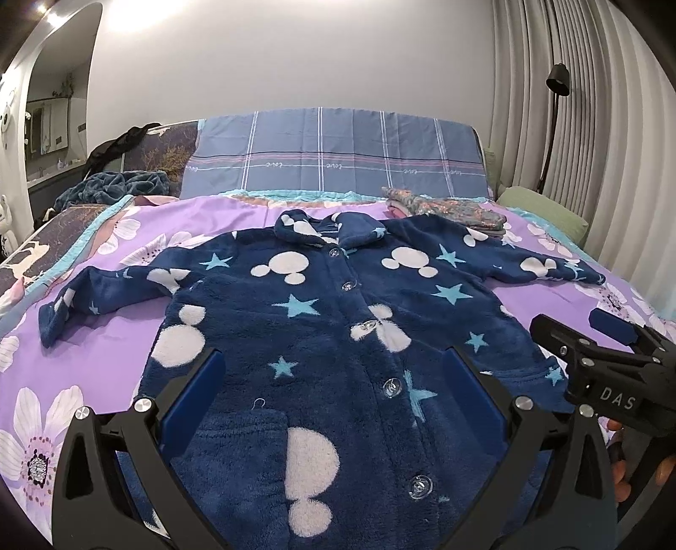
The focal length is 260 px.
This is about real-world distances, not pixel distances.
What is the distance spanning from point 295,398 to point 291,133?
3.736 feet

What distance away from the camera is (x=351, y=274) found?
0.360 metres

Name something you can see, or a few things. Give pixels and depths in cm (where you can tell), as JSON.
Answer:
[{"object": "green pillow", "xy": [545, 212], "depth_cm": 90.3}, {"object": "floor lamp", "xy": [554, 106]}, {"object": "purple flowered bedspread", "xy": [106, 339]}, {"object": "crumpled dark blanket", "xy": [114, 184]}, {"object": "navy fleece jacket", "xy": [296, 339], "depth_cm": 24.9}]

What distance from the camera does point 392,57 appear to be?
107.5 cm

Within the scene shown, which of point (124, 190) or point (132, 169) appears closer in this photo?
point (124, 190)

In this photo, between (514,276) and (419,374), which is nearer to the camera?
(419,374)

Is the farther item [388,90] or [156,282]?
[388,90]

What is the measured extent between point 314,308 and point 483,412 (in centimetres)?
24.1

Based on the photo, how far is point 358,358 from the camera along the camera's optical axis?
0.225m

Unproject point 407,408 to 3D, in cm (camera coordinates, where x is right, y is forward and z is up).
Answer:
(5.4, 17.4, -10.0)

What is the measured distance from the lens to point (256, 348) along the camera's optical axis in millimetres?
233

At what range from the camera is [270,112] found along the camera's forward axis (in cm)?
105.0

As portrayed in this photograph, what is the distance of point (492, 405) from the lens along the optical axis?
6.7cm

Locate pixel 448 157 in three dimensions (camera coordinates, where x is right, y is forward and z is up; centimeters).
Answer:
(58.2, 115.7, 61.1)

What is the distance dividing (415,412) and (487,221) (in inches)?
18.99

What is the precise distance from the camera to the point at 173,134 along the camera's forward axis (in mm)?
983

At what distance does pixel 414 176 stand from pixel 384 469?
47.55 inches

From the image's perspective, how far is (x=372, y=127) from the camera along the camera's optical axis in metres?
1.111
